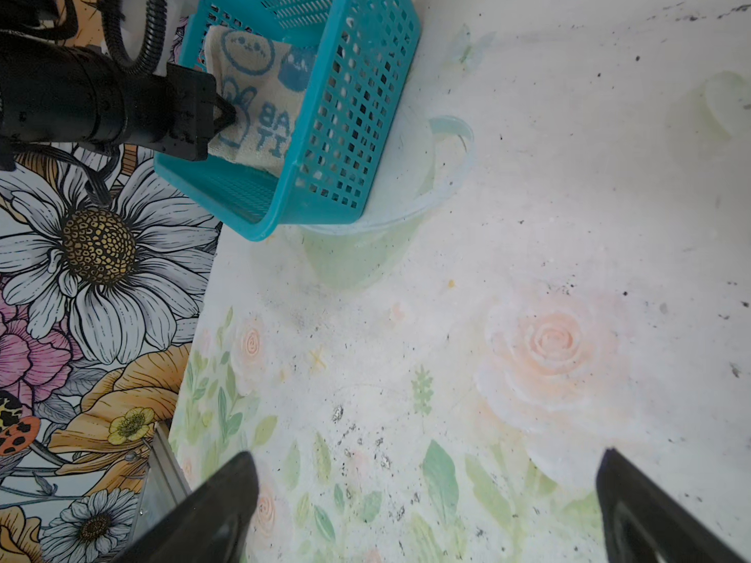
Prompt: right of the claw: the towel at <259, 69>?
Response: nope

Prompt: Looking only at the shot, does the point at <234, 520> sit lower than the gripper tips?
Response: Yep.

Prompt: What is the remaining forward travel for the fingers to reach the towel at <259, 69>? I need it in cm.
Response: Something like 35.5 centimeters.

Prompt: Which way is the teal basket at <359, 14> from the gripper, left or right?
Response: Pretty sure it's left.

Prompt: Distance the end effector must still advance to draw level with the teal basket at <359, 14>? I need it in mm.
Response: Roughly 246 millimeters ahead of the tips.

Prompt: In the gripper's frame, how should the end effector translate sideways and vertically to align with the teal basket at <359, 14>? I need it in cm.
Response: Move the gripper 4.6 centimeters left and 13.3 centimeters up.

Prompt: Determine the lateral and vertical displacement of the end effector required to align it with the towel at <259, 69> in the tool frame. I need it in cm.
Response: Aligning the claw with the towel at <259, 69> in the end effector's frame takes 17.1 centimeters left and 10.4 centimeters up.

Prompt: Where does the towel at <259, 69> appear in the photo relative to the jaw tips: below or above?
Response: The towel at <259, 69> appears above the jaw tips in the photo.

